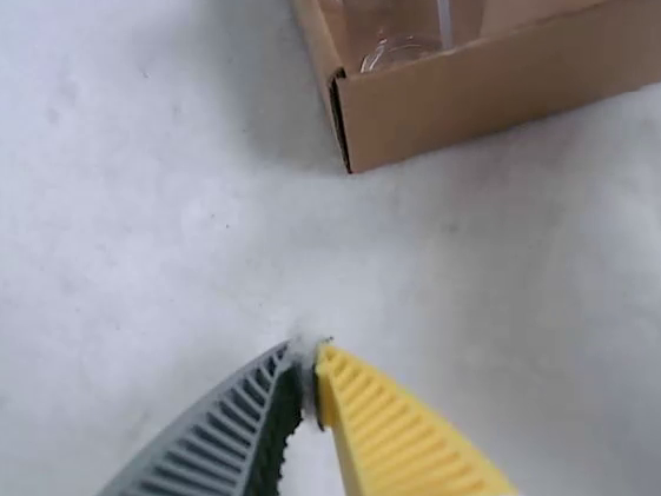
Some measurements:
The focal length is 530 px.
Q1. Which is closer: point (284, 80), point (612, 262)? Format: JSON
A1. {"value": "point (612, 262)"}

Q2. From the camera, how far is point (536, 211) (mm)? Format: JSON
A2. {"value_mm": 174}

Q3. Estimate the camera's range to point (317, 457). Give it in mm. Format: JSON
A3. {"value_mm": 154}

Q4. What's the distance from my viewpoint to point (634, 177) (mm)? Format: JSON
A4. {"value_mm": 174}

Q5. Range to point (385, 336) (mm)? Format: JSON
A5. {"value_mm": 164}

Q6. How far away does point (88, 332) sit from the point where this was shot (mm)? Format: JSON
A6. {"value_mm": 176}

